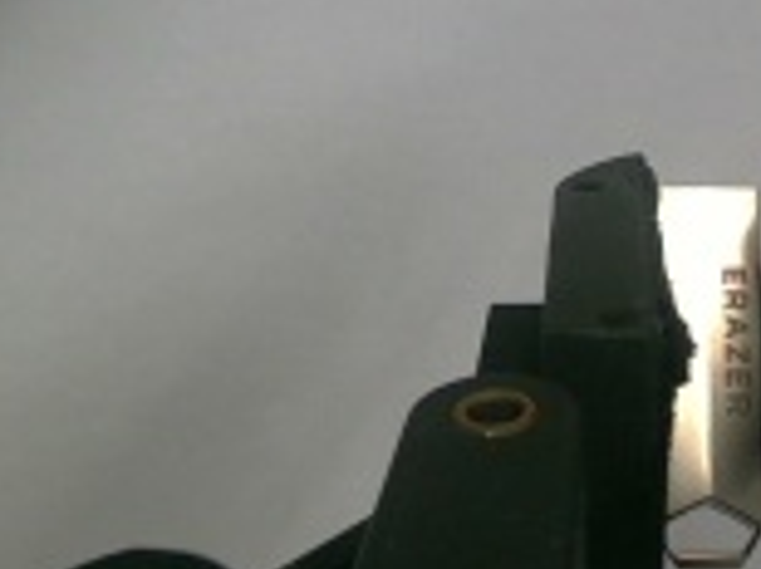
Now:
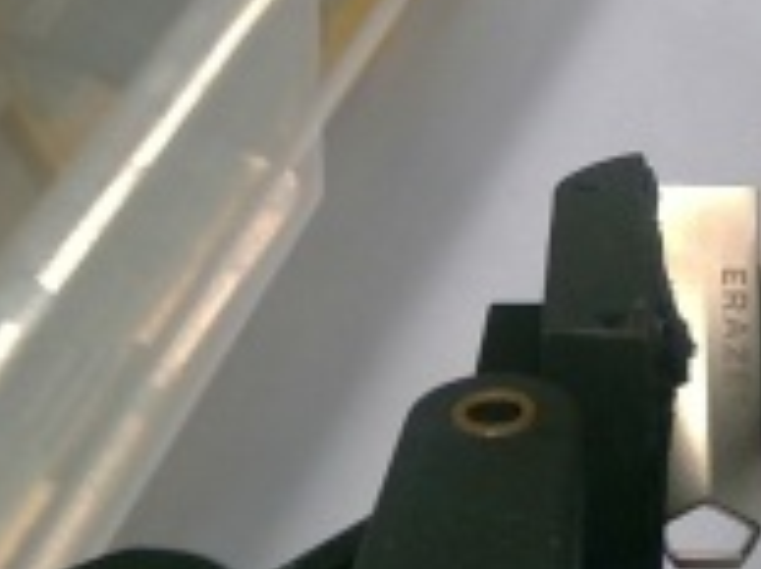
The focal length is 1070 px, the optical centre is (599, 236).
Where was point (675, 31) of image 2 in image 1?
out of view
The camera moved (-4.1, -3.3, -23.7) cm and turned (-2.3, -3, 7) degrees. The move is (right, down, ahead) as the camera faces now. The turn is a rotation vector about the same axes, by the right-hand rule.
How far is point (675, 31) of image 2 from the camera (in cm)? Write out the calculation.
Same point in image 1: out of view, so can't triangulate
Depth: about 46.6 cm
